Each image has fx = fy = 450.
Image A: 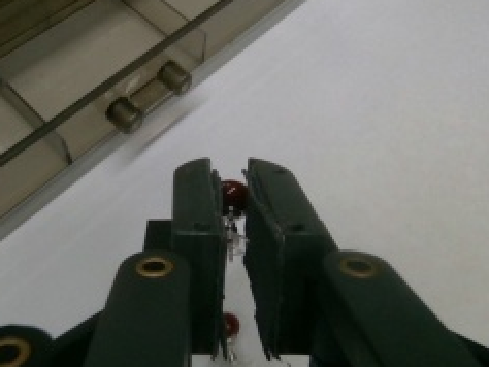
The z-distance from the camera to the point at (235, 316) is 0.146 meters.
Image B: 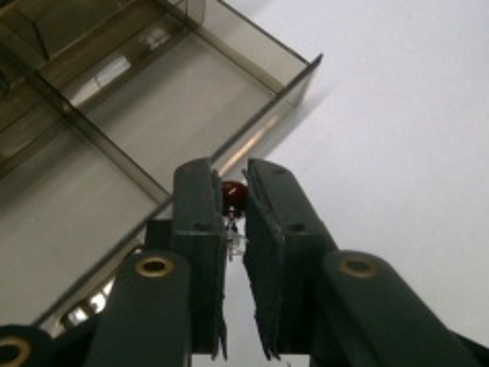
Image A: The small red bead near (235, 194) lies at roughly 0.095 meters from the camera.
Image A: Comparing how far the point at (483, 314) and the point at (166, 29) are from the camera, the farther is the point at (166, 29).
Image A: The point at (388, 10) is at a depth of 0.227 meters.
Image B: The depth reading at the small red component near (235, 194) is 0.097 meters.
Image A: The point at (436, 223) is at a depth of 0.175 meters.
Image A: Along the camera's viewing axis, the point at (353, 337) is 0.061 meters out.
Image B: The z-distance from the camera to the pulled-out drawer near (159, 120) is 0.186 meters.
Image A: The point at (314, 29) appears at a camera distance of 0.214 meters.
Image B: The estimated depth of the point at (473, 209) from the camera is 0.189 meters.
